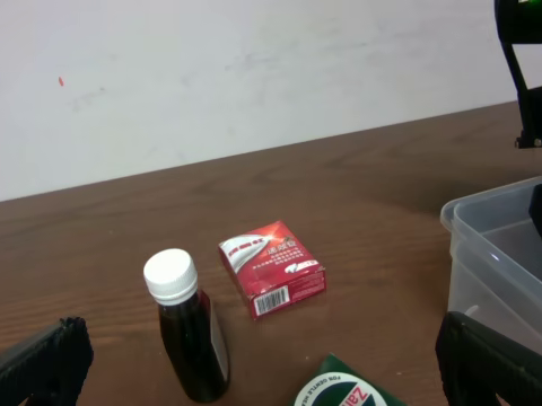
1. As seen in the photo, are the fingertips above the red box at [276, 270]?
no
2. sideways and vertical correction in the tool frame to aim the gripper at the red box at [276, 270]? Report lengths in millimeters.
19 to the right and 118 down
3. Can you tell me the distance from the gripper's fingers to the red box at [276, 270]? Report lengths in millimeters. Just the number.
223
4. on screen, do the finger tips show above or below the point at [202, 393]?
above
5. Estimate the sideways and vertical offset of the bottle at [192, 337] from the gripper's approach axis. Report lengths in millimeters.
39 to the left and 105 down
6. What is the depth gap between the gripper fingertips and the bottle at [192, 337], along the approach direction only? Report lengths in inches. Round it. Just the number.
4
